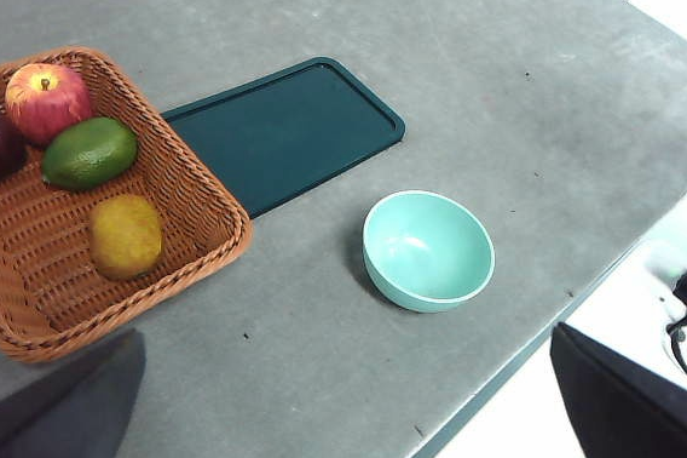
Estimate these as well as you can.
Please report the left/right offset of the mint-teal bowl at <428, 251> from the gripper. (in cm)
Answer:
Roughly 7 cm to the right for the mint-teal bowl at <428, 251>.
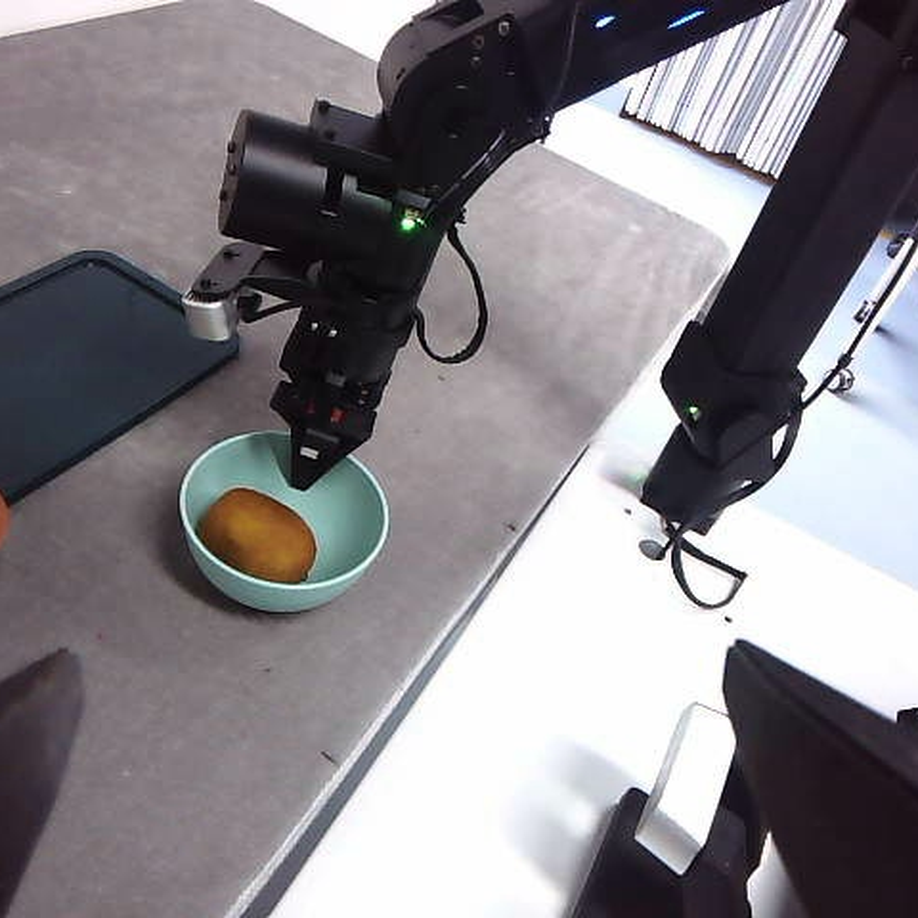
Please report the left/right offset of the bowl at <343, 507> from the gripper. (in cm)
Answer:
Roughly 4 cm to the left for the bowl at <343, 507>.
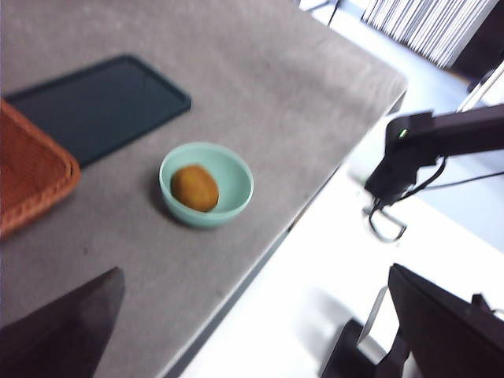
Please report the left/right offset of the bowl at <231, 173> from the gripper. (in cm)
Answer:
Roughly 4 cm to the left for the bowl at <231, 173>.
